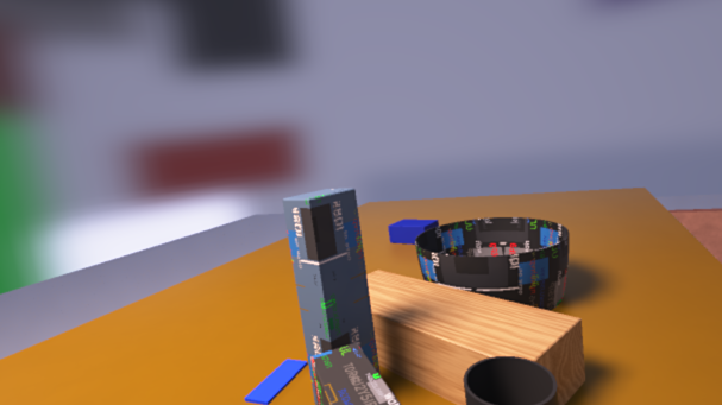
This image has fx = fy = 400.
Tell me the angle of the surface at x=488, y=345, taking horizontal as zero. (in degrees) 0
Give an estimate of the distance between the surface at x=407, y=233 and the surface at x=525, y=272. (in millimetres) 379
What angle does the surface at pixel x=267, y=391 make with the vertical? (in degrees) 89
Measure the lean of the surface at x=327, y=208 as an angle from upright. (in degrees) 0
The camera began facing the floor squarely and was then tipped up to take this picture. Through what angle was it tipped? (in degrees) 82
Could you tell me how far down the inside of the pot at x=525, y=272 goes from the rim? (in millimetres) 67
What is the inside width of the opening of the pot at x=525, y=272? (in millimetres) 179
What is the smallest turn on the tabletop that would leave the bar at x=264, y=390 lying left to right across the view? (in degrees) 65
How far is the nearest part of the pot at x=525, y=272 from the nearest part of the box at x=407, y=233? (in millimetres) 171
